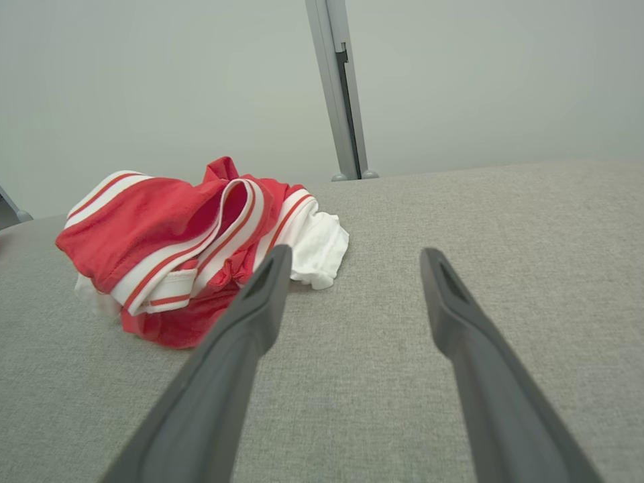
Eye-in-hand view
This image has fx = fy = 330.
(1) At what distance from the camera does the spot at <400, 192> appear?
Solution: 0.384 m
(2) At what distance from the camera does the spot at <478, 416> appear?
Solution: 0.062 m
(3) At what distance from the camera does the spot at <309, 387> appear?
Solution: 0.203 m
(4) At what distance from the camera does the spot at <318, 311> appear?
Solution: 0.248 m
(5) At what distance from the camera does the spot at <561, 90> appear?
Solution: 0.548 m
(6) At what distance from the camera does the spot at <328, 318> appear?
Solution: 0.241 m
